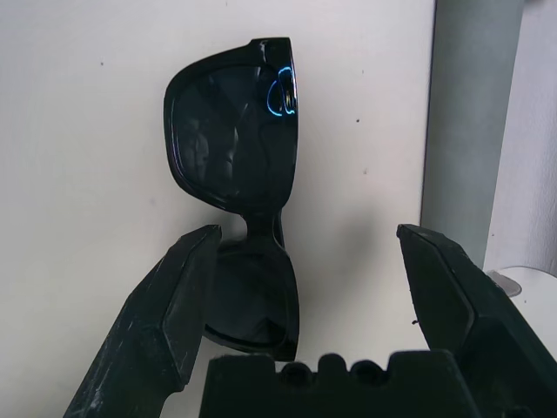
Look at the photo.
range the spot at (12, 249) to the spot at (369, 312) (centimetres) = 18.1
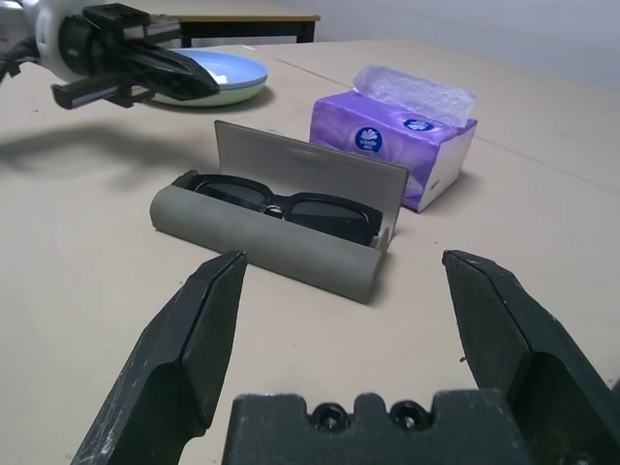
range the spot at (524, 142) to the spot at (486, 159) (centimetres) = 10.6
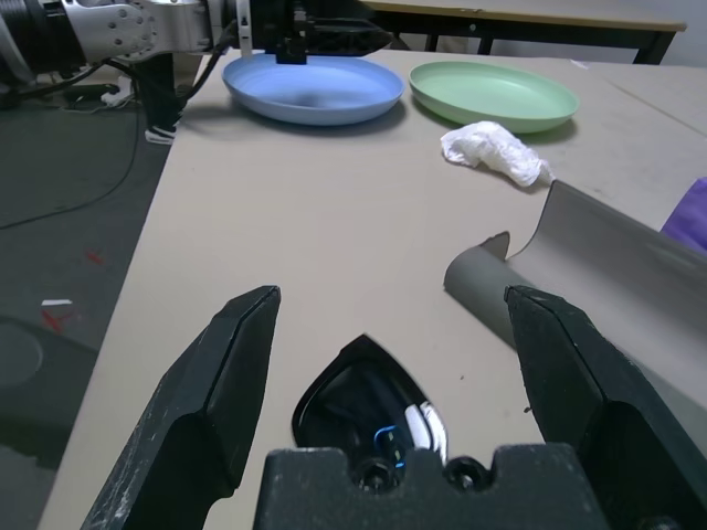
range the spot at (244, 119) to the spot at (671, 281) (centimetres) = 35.5
